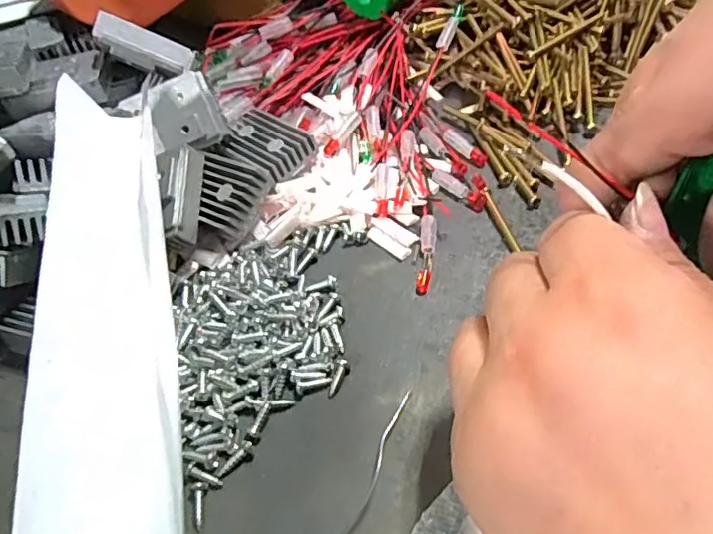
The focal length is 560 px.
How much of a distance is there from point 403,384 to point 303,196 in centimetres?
10.0

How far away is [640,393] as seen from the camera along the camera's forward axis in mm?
111

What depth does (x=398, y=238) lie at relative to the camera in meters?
0.25

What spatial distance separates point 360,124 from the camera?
28.6cm

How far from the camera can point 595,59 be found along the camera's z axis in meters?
0.30

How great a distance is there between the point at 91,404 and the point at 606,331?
153mm

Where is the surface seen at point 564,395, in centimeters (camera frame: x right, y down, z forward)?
(4.5, 2.8, 12.0)

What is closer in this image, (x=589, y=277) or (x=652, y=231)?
(x=589, y=277)

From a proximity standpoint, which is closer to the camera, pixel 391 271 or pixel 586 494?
pixel 586 494

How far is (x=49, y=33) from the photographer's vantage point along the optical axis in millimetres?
300

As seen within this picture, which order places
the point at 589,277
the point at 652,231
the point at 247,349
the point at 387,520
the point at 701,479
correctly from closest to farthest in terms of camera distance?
1. the point at 701,479
2. the point at 589,277
3. the point at 652,231
4. the point at 387,520
5. the point at 247,349

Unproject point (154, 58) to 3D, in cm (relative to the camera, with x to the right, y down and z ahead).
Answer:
(-9.6, -10.0, 27.7)

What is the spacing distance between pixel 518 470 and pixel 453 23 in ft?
0.85

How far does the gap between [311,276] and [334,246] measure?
0.062 ft

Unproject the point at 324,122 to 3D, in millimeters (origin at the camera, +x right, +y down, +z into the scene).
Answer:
(-16, -74, 290)

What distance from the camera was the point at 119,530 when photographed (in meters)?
0.17

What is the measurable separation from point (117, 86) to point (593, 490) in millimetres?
279

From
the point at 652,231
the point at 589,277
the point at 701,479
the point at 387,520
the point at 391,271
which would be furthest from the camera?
the point at 391,271

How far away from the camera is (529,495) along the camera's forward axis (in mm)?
125

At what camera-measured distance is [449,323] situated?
8.85 inches

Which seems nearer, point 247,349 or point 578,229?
point 578,229

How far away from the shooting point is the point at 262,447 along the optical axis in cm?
19.9

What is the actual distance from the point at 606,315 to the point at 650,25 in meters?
0.27
